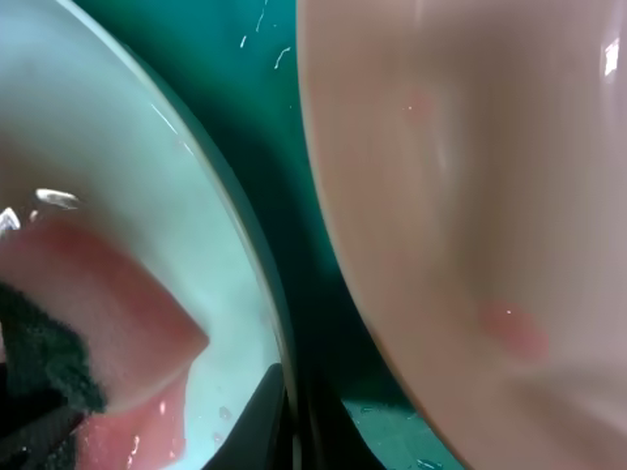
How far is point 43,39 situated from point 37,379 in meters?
0.080

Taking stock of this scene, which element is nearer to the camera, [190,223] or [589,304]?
[589,304]

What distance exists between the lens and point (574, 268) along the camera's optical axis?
7.3cm

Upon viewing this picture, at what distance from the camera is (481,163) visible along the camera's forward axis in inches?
2.88

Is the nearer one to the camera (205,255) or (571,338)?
(571,338)

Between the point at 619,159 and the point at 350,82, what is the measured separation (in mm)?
44

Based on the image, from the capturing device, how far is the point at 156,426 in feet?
0.385

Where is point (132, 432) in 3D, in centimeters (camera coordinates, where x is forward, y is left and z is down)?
(12.0, 5.2, 5.7)

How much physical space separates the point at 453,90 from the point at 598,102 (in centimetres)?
2.1

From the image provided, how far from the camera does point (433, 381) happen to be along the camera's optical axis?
8.6 centimetres

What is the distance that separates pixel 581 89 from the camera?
6.6 cm

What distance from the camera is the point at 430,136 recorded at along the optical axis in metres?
0.074

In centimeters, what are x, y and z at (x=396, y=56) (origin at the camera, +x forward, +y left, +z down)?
(7.0, -1.4, -3.0)

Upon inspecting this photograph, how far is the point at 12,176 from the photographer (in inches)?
4.37

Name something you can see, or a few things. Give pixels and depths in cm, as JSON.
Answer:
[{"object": "white plate", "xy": [507, 196], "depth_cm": 7.3}]

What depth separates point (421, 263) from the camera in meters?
0.082

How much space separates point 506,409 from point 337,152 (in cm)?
5.8
